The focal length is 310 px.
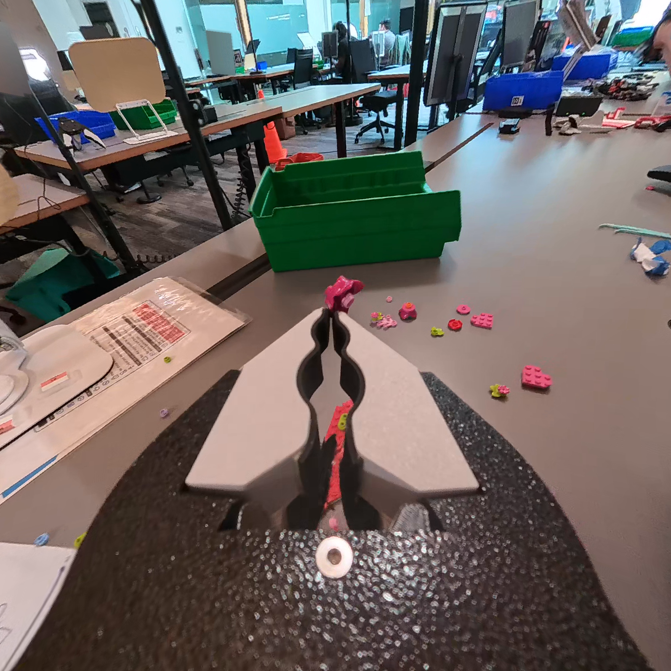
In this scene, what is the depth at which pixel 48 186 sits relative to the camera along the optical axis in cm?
139.0

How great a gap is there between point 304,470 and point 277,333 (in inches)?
12.71

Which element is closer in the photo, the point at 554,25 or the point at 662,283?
the point at 662,283

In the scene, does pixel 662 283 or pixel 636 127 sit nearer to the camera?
pixel 662 283

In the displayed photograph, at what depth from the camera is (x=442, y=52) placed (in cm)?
133.6

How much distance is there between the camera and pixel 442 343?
35.0 cm

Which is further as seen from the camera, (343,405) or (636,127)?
(636,127)

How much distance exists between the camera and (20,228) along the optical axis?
3.757 ft

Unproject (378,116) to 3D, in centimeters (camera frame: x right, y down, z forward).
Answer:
(54.7, -286.3, 414.2)

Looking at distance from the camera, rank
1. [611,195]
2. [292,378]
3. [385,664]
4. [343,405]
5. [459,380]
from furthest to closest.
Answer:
1. [611,195]
2. [459,380]
3. [343,405]
4. [292,378]
5. [385,664]

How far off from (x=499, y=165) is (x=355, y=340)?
3.144 ft

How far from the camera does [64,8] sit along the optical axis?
504.1 cm

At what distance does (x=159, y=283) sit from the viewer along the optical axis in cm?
48.9

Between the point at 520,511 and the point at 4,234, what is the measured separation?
1.703 m

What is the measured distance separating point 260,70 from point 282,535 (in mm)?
6534

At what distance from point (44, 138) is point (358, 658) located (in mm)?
2972

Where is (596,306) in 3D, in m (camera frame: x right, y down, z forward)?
(0.313, -0.034, 0.377)

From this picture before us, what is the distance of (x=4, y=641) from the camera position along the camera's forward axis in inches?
7.20

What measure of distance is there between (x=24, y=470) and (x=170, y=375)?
0.142 metres

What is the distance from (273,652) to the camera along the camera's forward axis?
0.128ft

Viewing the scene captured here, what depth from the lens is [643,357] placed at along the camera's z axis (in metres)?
0.314

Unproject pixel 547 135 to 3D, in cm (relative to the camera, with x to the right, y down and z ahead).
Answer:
(69.2, -65.4, 104.3)

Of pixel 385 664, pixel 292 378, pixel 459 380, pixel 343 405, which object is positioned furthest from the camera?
pixel 459 380
